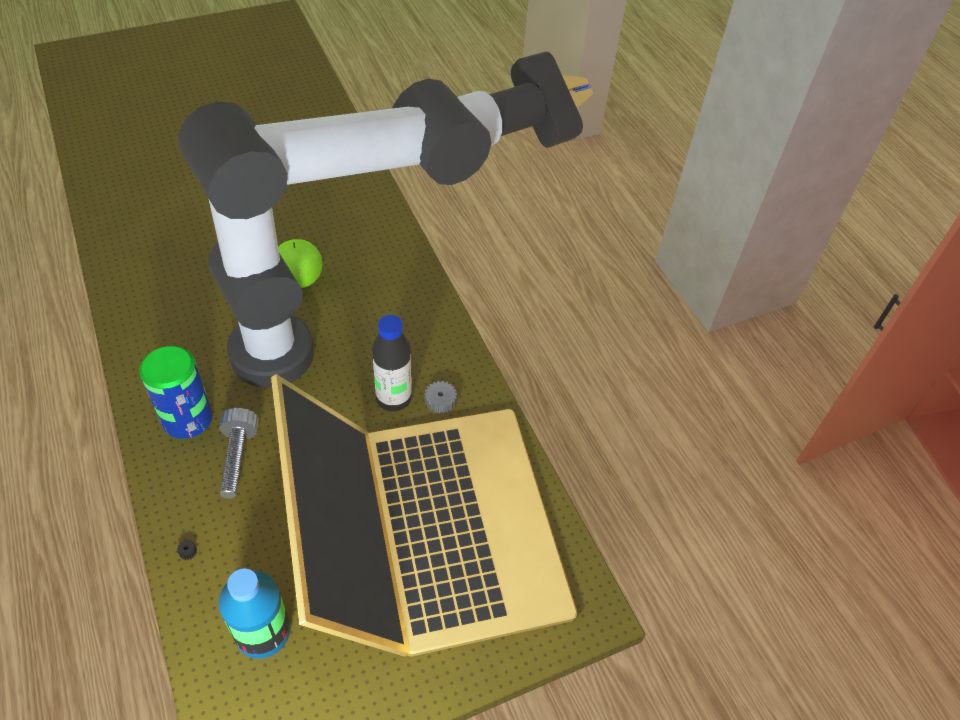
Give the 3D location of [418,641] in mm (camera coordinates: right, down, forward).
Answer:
(-70, 319, 971)

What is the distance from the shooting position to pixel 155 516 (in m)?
1.06

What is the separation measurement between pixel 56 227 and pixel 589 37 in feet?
5.82

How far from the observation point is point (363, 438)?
1117mm

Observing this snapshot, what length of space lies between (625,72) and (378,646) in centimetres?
287.4

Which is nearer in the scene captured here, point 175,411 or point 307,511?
point 307,511

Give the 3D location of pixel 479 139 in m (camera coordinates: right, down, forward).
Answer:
(-0.001, -0.265, 1.028)

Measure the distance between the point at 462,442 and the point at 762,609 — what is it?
1.21 meters

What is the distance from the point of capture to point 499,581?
3.347 ft

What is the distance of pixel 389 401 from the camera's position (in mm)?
1157

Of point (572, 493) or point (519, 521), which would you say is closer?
point (519, 521)

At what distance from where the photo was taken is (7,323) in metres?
2.42

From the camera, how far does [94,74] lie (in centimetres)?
160.5

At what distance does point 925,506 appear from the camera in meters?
2.21

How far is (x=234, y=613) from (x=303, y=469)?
16.5 centimetres

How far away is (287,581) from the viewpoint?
3.344 ft
